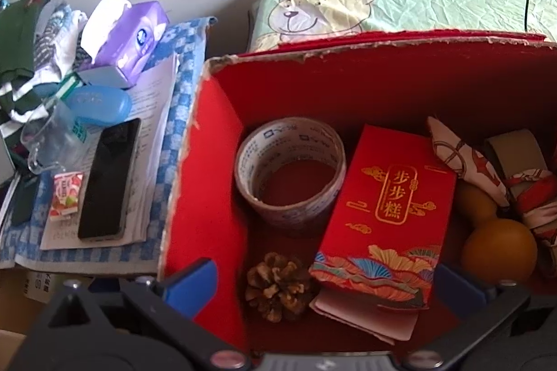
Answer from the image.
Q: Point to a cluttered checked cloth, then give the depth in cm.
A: x=183, y=97, 40.1 cm
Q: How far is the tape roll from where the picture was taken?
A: 30.8 cm
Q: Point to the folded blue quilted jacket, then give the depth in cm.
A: Not in this picture
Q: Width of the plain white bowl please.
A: No plain white bowl in view
